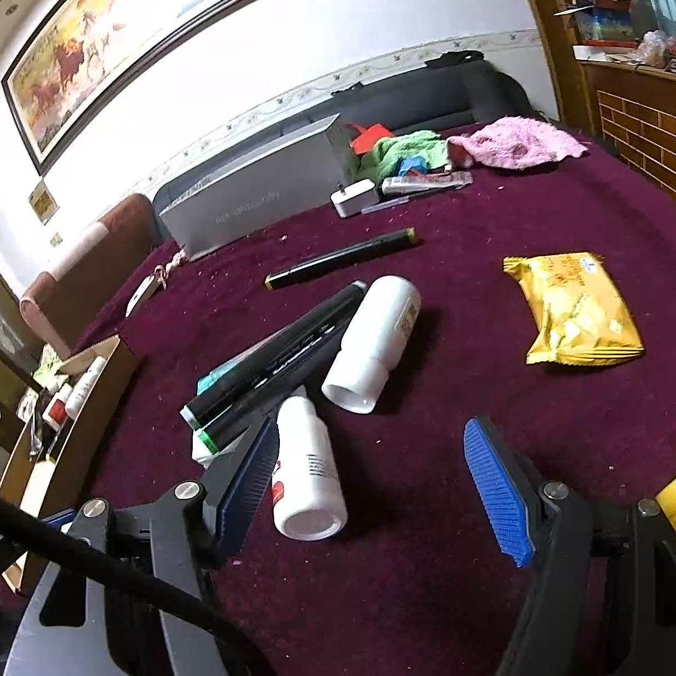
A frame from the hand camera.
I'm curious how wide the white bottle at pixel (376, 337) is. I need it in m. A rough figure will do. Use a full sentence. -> From the image, the width of the white bottle at pixel (376, 337) is estimated at 0.03 m.
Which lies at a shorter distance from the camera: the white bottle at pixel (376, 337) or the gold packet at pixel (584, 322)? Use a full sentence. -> Measured from the camera, the closer of the white bottle at pixel (376, 337) and the gold packet at pixel (584, 322) is the gold packet.
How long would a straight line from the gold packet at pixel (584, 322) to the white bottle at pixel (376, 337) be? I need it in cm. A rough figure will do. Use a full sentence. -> The estimated distance from the white bottle at pixel (376, 337) to the gold packet at pixel (584, 322) is 11 cm.
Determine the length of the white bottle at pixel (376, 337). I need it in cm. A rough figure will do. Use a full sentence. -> The estimate for the length of the white bottle at pixel (376, 337) is 8 cm.
